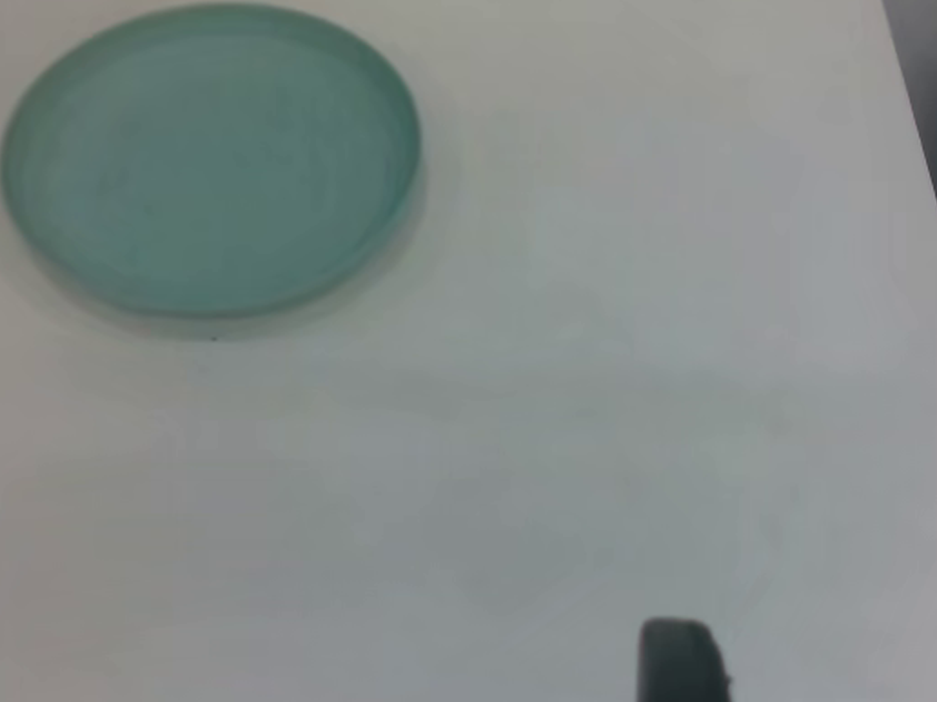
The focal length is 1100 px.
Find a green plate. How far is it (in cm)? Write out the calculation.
Position in the image: (215, 160)
Edge pixels: (2, 159), (418, 159)
Span in the image = 418 - 2 = 416 px
Physical span ~ 20.3 cm
Depth = focal length * physical span / span in the image = 1100 * 20.3 / 416 = 53.7 cm
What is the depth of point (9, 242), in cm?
53.4
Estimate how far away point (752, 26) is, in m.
0.639
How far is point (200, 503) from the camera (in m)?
0.468
